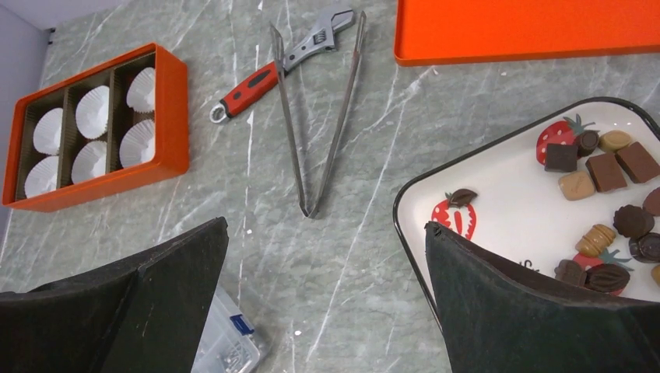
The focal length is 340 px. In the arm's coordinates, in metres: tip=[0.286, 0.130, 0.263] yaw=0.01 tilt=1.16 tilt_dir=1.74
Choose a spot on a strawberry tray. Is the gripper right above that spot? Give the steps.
Strawberry tray: at (514, 194)
Where the gripper would land: (406, 255)
Gap right in the picture ≈ 0.114 m
Gap up in the picture ≈ 0.062 m
Picture right, in the arm's axes = (cos(yaw), sin(yaw)) = (cos(0.01), sin(0.01)) = (1.000, 0.010)
Picture up, in the arm's axes = (-sin(yaw), cos(yaw)) = (-0.010, 1.000)
Move = gap right * picture right + gap up * picture up = 0.114 * (1.000, 0.010) + 0.062 * (-0.010, 1.000) = (0.113, 0.063) m
New position = tip + move = (0.286, 0.130) + (0.113, 0.063) = (0.399, 0.193) m
Distance to move = sqrt(0.113^2 + 0.063^2) = 0.129 m
Lined up (within 0.02 m)? 0.129 >= 0.02, so no
